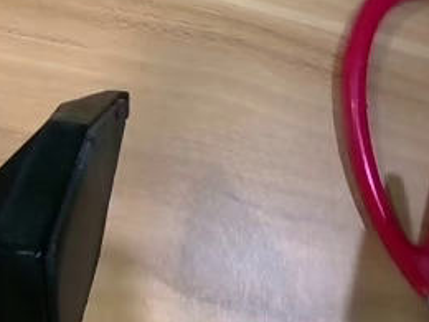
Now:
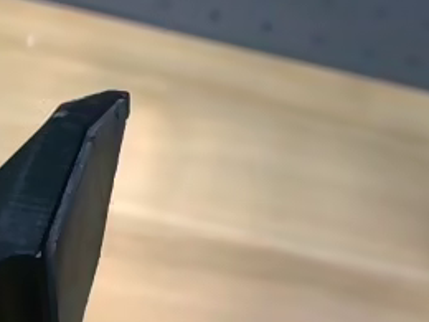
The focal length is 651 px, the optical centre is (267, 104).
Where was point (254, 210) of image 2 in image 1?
out of view
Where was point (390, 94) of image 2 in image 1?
out of view
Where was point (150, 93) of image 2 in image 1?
out of view
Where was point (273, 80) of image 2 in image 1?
out of view
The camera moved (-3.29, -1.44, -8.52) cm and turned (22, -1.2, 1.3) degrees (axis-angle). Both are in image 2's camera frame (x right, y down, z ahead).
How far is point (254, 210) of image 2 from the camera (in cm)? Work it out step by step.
Match in image 1: out of view, so can't triangulate
Depth: about 24.7 cm
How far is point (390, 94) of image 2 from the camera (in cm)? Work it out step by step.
Match in image 1: out of view, so can't triangulate
Depth: about 29.0 cm
